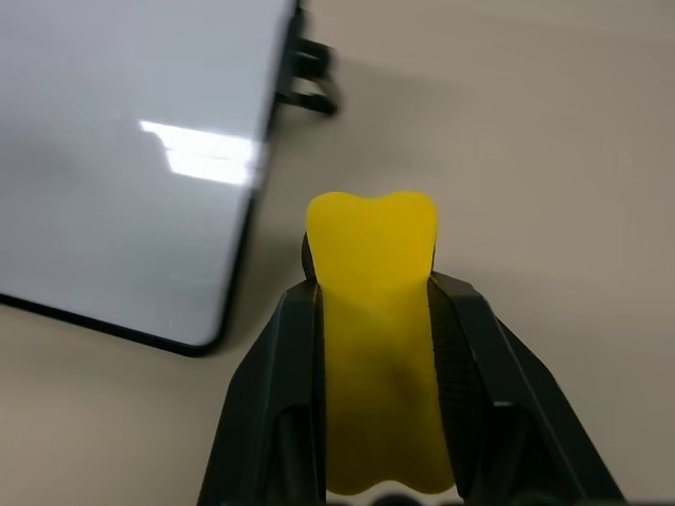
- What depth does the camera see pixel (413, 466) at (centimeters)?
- approximately 7.8 cm
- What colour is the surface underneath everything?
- Beige
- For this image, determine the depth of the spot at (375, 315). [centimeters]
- approximately 9.0 cm
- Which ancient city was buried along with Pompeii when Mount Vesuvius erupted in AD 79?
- Herculaneum was also buried by that eruption.
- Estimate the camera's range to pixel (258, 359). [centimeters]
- approximately 6.9 cm
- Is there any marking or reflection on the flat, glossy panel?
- It has no writing that can be seen, just a bright white patch of reflected light.
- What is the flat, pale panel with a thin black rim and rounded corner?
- It looks like a small whiteboard.
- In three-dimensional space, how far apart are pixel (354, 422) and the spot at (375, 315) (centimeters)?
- approximately 2.2 cm
